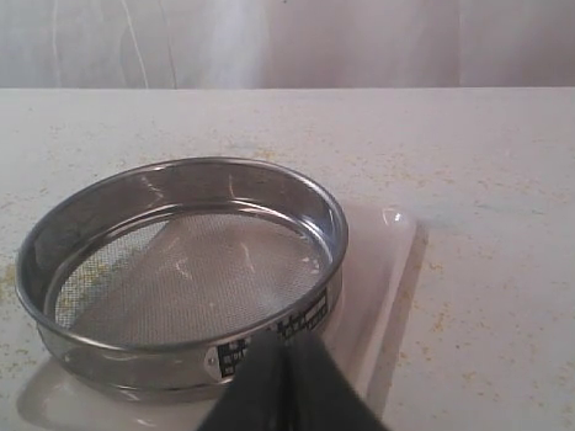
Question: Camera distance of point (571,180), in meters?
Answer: About 0.499 meters.

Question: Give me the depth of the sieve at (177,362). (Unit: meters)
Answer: About 0.306 meters.

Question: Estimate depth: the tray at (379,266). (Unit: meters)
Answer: About 0.428 meters.

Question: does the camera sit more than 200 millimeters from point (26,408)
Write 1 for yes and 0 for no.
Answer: 1

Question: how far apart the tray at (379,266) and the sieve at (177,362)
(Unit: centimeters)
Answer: About 17.6 centimeters.

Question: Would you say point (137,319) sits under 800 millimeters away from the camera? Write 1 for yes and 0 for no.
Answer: 1

